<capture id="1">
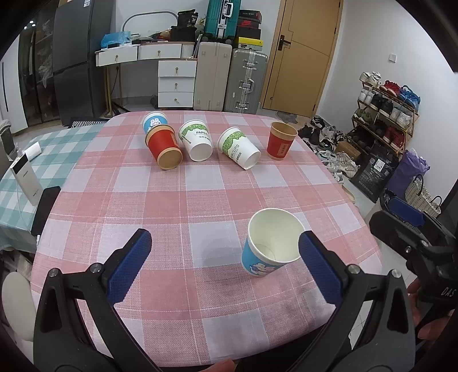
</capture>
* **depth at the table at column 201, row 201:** 31.5 cm.
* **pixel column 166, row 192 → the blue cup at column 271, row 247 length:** 20.8 cm.
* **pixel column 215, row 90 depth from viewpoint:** 153.2 cm.
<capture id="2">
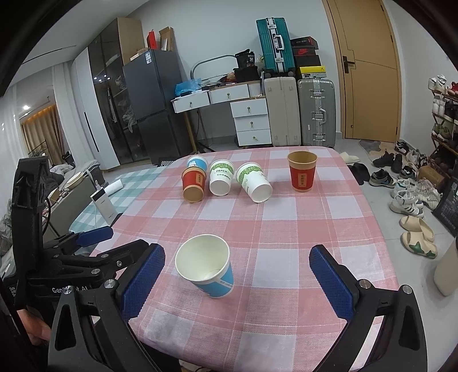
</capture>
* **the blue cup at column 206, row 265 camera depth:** 25.2 cm.
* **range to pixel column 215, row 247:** 23.8 cm.
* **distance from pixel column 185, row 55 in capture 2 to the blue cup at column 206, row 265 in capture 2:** 246.8 cm.
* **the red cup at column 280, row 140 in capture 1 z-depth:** 41.2 cm.
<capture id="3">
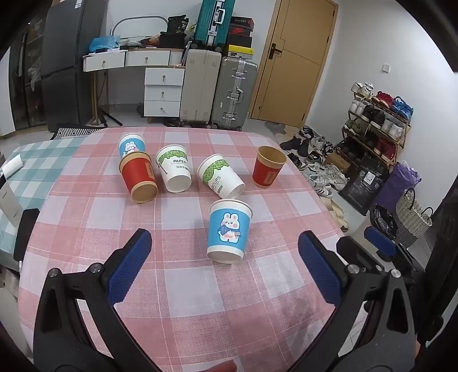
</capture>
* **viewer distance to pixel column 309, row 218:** 37.6 cm.
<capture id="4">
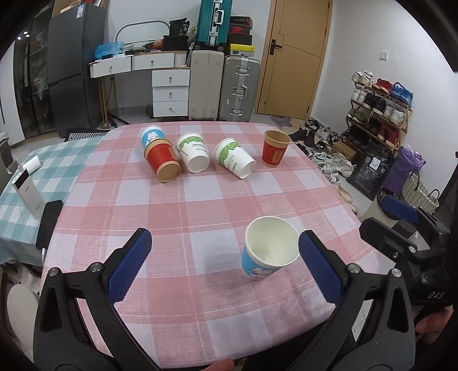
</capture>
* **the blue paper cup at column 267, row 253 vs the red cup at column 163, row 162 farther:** The red cup.
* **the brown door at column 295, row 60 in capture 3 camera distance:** 182.9 cm.
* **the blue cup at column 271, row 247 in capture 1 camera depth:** 24.0 cm.
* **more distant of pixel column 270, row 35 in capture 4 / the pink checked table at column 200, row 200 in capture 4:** Pixel column 270, row 35 in capture 4.
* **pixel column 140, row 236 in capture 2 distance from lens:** 38.5 cm.
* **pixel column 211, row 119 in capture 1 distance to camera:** 58.4 cm.
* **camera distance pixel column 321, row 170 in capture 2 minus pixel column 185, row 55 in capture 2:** -115.7 cm.
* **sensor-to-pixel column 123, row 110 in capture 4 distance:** 182.0 cm.
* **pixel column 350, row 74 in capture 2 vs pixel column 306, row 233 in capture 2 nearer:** Pixel column 306, row 233 in capture 2.
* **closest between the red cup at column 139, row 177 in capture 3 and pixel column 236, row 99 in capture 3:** The red cup at column 139, row 177 in capture 3.
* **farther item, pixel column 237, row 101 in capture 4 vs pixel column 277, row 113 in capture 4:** Pixel column 277, row 113 in capture 4.
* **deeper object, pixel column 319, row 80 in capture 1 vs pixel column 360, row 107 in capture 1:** Pixel column 319, row 80 in capture 1.
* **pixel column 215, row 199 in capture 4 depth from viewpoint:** 35.8 cm.
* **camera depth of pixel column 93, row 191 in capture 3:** 30.2 cm.
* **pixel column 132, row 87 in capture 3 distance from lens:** 162.5 cm.
